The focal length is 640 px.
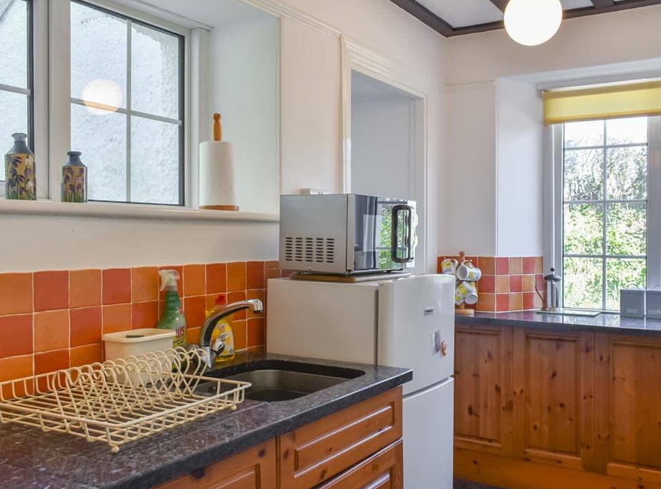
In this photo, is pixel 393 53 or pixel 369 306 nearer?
pixel 369 306

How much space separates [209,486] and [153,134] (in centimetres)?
140

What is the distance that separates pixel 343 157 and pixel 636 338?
156 cm

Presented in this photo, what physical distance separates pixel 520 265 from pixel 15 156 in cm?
275

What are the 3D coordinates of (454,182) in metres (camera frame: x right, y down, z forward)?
(0.71, -0.36, 3.66)

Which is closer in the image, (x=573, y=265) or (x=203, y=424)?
(x=203, y=424)

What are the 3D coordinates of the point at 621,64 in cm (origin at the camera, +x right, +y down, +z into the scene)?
(149, -92, 327)

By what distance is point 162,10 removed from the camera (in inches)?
88.5

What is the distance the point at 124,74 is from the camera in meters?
2.17

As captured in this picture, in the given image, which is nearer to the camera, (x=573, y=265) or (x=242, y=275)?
(x=242, y=275)

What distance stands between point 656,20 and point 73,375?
308 cm

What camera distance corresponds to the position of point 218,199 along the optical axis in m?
2.17

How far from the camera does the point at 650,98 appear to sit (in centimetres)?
337

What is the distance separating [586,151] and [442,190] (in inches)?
33.1

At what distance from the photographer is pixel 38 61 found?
6.22ft

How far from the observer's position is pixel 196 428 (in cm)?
130

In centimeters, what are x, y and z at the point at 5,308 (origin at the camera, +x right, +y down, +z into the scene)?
(-77, 15, 153)

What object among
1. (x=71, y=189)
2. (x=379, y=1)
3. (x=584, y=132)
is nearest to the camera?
(x=71, y=189)

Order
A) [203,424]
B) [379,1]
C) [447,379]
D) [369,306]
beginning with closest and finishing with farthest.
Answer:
1. [203,424]
2. [369,306]
3. [447,379]
4. [379,1]

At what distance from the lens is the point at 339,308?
6.88ft

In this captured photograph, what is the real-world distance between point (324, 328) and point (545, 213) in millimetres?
2104

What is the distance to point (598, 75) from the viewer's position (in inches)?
137

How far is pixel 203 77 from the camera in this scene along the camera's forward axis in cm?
246
